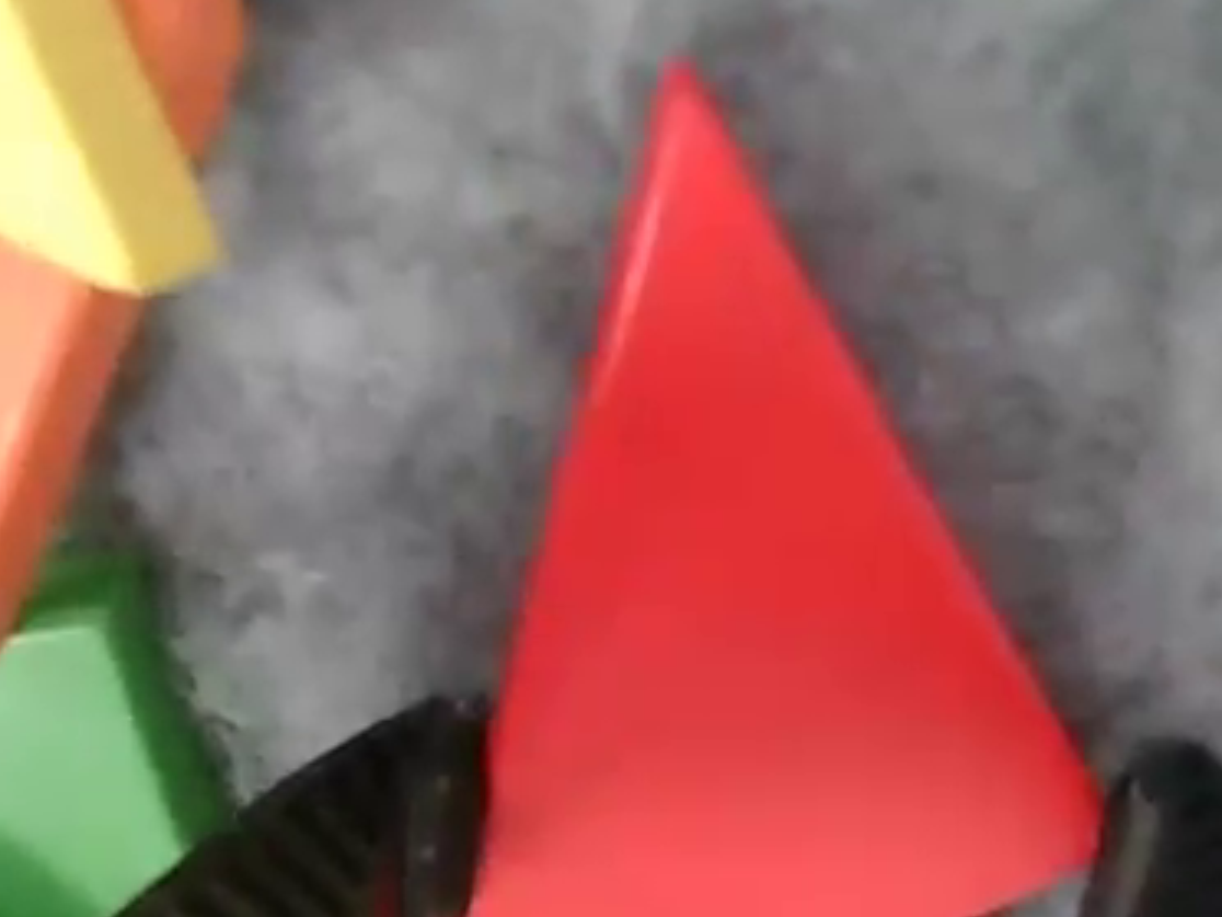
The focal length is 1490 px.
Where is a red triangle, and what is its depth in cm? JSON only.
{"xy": [783, 757], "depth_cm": 10.8}
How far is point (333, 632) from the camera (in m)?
0.113
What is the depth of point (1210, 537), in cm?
10.4
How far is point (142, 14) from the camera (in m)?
0.077
